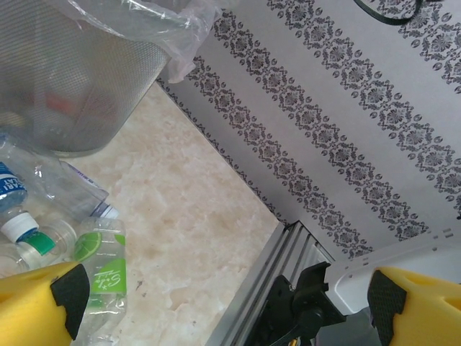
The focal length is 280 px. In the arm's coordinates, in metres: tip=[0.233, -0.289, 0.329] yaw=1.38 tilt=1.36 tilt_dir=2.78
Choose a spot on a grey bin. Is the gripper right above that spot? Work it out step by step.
Grey bin: pixel (74, 79)
Spot straight below the gripper: below the image
Offset right in the image ≈ -0.115 m
Offset up in the image ≈ 0.272 m
Image right, in the arm's axes = (cos(yaw), sin(yaw)) = (cos(1.38), sin(1.38)) = (0.190, 0.982)
Image up, in the arm's axes = (-sin(yaw), cos(yaw)) = (-0.982, 0.190)
Move = offset right · image right + offset up · image up = -0.115 · (0.190, 0.982) + 0.272 · (-0.982, 0.190) = (-0.289, -0.061) m
New position = tip + move = (0.233, -0.289) + (-0.289, -0.061) = (-0.056, -0.350) m
Distance to move = √((-0.289)² + (-0.061)²) = 0.295 m
Lined up (within 0.02 m)? 0.295 ≥ 0.02, so no
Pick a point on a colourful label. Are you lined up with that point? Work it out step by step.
Colourful label: pixel (111, 277)
Spot straight below the gripper: below the image
Offset right in the image ≈ 0.025 m
Offset up in the image ≈ 0.115 m
Image right, in the arm's axes = (cos(yaw), sin(yaw)) = (cos(1.38), sin(1.38)) = (0.190, 0.982)
Image up, in the arm's axes = (-sin(yaw), cos(yaw)) = (-0.982, 0.190)
Move = offset right · image right + offset up · image up = 0.025 · (0.190, 0.982) + 0.115 · (-0.982, 0.190) = (-0.108, 0.046) m
New position = tip + move = (0.233, -0.289) + (-0.108, 0.046) = (0.125, -0.243) m
Distance to move = √((-0.108)² + 0.046²) = 0.117 m
Lined up (within 0.02 m)? 0.117 ≥ 0.02, so no
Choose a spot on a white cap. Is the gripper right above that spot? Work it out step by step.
White cap: pixel (21, 223)
Spot straight below the gripper: below the image
Offset right in the image ≈ -0.084 m
Offset up in the image ≈ 0.148 m
Image right, in the arm's axes = (cos(yaw), sin(yaw)) = (cos(1.38), sin(1.38)) = (0.190, 0.982)
Image up, in the arm's axes = (-sin(yaw), cos(yaw)) = (-0.982, 0.190)
Move = offset right · image right + offset up · image up = -0.084 · (0.190, 0.982) + 0.148 · (-0.982, 0.190) = (-0.161, -0.054) m
New position = tip + move = (0.233, -0.289) + (-0.161, -0.054) = (0.072, -0.343) m
Distance to move = √((-0.161)² + (-0.054)²) = 0.170 m
Lined up (within 0.02 m)? 0.170 ≥ 0.02, so no
